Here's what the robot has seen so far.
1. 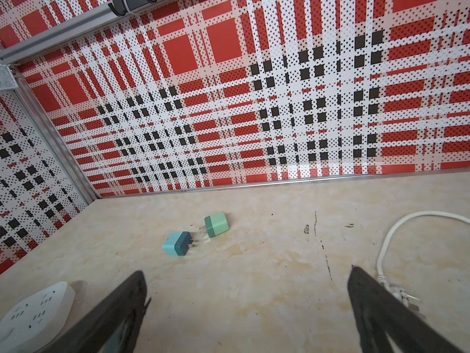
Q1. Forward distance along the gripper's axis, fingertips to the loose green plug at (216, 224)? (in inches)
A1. 10.5 in.

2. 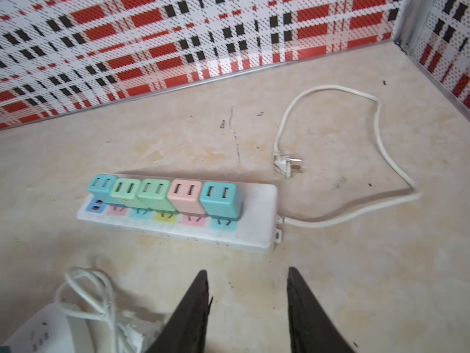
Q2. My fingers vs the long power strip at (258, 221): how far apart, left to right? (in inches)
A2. Right: 0.8 in.

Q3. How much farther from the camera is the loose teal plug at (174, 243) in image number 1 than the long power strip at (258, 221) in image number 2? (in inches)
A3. 6.3 in.

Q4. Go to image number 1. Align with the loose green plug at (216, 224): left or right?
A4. Left.

